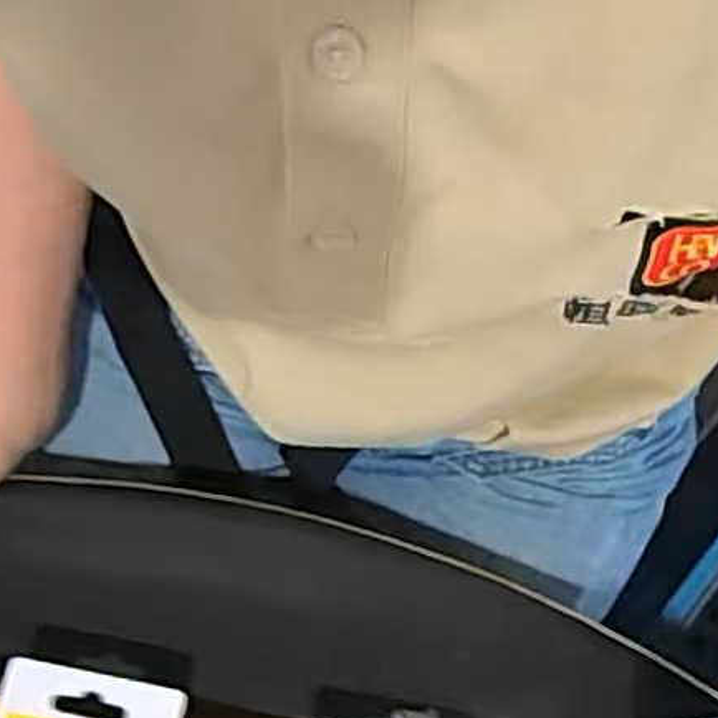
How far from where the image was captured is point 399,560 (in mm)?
484

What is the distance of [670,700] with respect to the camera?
1.415 ft

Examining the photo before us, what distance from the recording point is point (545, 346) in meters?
0.298

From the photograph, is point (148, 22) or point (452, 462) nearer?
point (148, 22)

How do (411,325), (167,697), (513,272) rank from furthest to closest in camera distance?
(167,697) → (411,325) → (513,272)

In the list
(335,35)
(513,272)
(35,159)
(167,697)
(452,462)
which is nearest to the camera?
(335,35)

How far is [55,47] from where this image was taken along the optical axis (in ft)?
0.851

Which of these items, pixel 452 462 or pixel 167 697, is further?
pixel 452 462

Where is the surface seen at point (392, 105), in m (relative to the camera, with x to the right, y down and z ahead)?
(0.008, -0.055, 0.240)

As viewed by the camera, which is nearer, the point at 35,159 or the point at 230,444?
the point at 35,159

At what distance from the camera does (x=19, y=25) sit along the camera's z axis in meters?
0.263

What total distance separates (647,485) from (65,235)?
31.9 centimetres

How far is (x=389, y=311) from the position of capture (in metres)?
0.301

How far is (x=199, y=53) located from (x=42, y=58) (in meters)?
0.046

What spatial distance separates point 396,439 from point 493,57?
20.2cm

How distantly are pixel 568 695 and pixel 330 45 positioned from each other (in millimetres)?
309

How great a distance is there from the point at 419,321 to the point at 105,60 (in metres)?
0.106

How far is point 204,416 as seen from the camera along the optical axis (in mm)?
554

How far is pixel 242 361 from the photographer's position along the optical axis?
1.369 ft

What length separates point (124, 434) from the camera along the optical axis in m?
0.552

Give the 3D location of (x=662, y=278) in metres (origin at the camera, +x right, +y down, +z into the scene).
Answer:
(0.076, -0.020, 0.263)

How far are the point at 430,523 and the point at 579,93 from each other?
34.2 centimetres

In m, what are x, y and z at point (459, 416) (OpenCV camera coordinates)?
(0.036, 0.021, 0.369)
